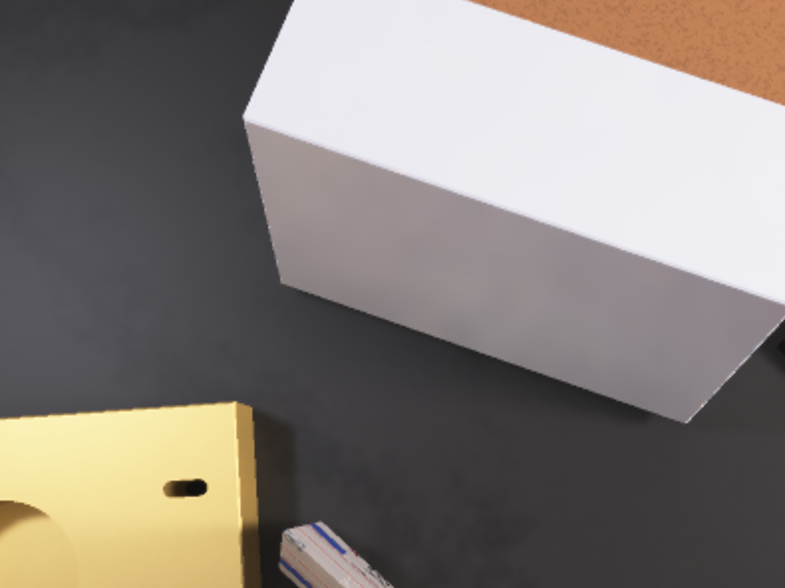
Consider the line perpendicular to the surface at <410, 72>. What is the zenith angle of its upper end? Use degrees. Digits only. 11
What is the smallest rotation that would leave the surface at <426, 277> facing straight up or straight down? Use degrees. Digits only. 79
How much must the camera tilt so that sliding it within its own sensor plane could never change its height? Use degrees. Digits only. 9
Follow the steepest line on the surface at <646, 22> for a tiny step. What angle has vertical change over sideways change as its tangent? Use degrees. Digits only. 0
